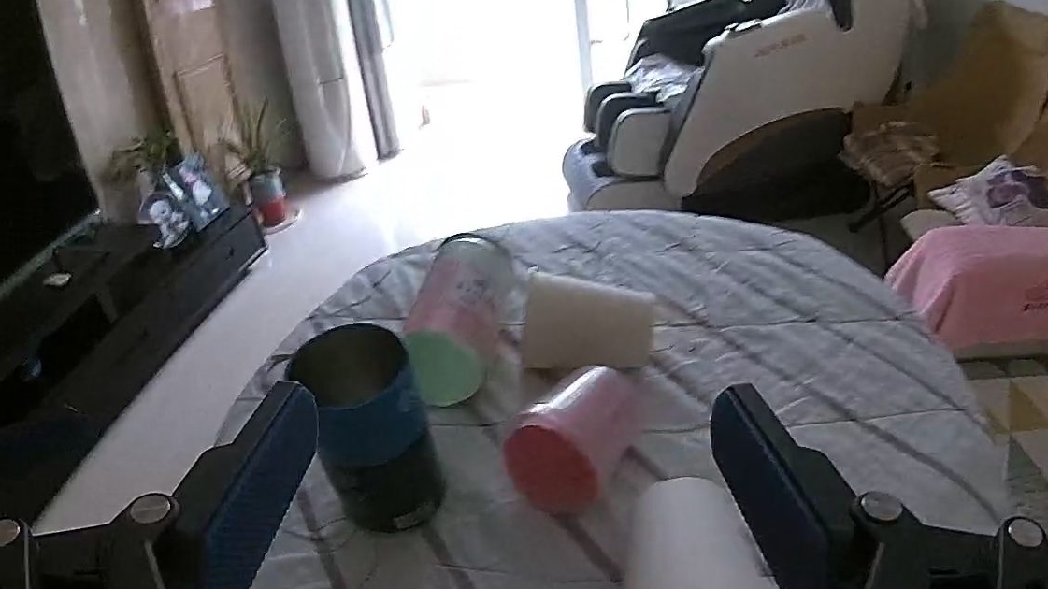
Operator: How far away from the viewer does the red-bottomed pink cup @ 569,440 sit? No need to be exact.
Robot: 1 ft
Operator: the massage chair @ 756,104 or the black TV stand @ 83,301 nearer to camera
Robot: the black TV stand
